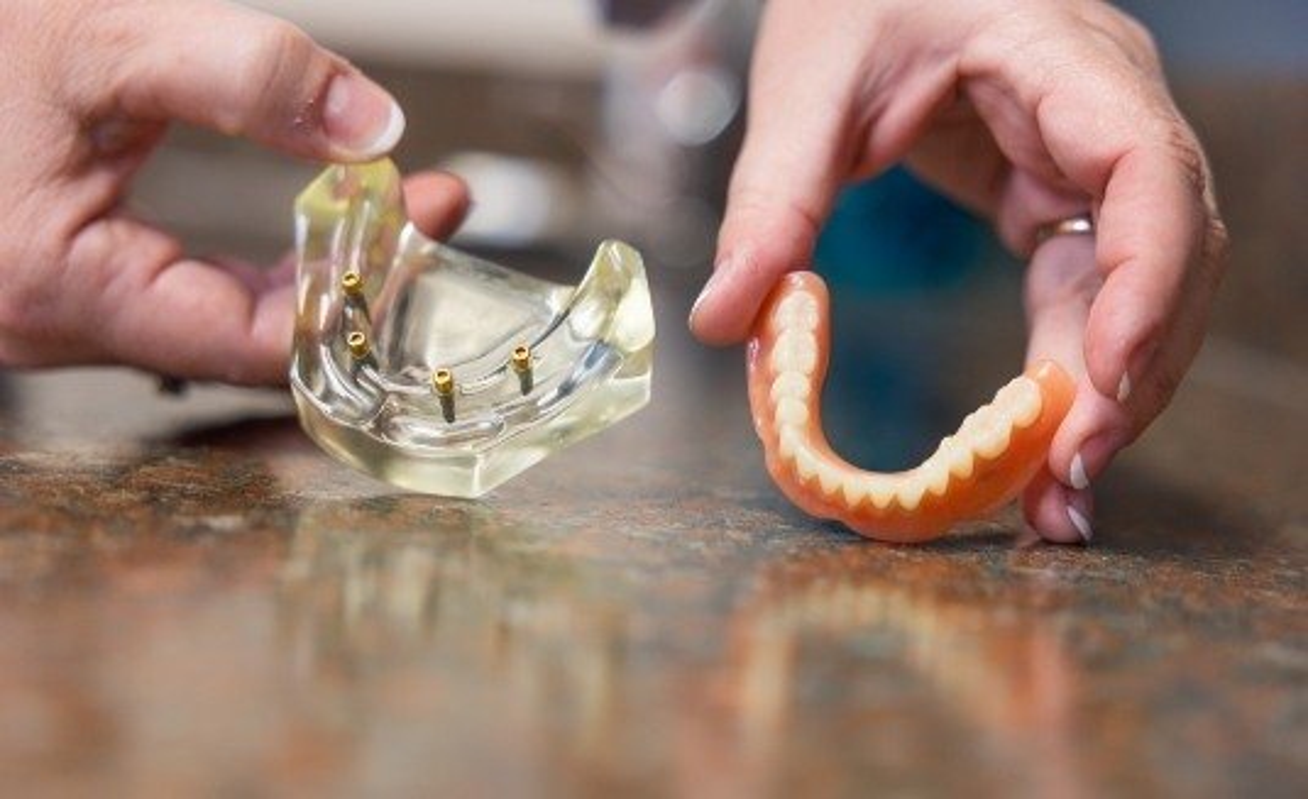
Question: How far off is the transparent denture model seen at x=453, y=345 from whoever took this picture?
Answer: I'd estimate 0.57 m.

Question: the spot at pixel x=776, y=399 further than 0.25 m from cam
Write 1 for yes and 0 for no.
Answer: 1

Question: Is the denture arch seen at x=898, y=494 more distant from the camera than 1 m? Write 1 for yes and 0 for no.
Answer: 0

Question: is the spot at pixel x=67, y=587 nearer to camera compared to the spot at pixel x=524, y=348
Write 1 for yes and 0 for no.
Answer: 1

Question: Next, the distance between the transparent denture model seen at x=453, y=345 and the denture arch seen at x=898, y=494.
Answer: approx 0.10 m

